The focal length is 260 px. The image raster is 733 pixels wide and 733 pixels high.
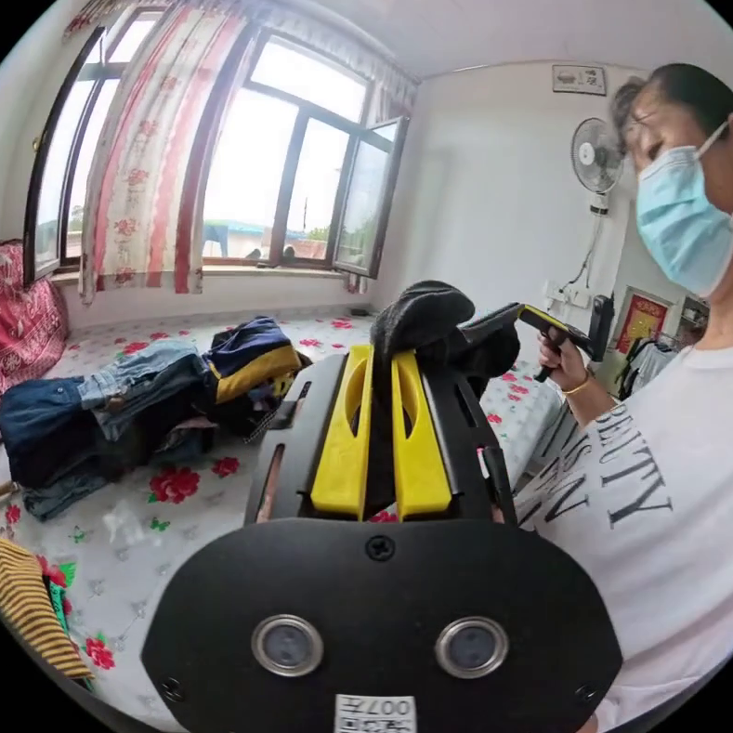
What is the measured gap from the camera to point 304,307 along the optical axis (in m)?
2.470

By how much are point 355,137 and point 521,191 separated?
1.665 m

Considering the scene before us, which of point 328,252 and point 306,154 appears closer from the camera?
point 306,154

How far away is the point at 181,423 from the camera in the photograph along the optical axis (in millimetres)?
743

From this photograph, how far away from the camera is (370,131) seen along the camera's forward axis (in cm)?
188.7

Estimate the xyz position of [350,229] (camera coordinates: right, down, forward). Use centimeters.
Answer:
(-17.9, -139.0, 242.8)

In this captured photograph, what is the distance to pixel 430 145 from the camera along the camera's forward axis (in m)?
1.873

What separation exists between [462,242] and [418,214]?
551 mm

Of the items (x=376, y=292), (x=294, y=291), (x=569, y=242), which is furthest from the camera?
(x=376, y=292)

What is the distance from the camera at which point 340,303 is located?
9.089 ft

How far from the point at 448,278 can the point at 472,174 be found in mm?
986

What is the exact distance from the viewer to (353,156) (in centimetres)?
207.3

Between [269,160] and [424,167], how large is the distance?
1.431 m

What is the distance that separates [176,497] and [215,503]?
13.6cm

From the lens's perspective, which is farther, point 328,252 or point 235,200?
point 328,252

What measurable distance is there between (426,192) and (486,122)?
0.893 metres

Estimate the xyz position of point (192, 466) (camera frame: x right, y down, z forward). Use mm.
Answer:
(-620, 364, 786)

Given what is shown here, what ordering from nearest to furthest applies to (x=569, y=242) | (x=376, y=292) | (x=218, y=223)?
1. (x=569, y=242)
2. (x=218, y=223)
3. (x=376, y=292)

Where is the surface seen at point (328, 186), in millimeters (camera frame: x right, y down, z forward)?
(-402, -1732, 2154)

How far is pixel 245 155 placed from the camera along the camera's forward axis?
5.036 ft

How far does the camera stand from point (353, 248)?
248.3cm

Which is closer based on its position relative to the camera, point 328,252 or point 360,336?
point 360,336

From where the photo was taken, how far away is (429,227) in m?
2.223
